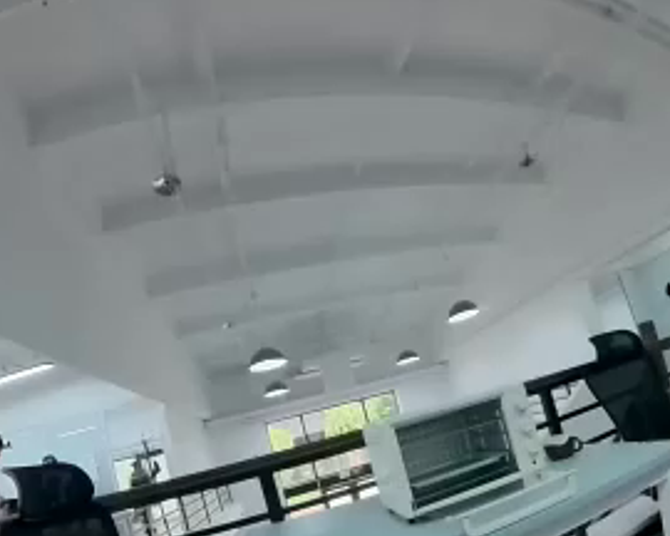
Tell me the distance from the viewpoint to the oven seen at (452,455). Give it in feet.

3.4

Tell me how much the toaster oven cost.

Can't tell from the photo.

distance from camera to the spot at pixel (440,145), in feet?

13.4

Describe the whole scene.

The view looks up at a high white ceiling with beams and hanging dome lamps in a bright indoor space. Below, a white toaster oven sits on a pale tabletop in front of a dark railing, with black chair backs at either side. A window in the background shows green foliage outside.

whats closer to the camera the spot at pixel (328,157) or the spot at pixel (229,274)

spot at pixel (328,157)

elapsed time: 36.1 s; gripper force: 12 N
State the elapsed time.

36.1 s

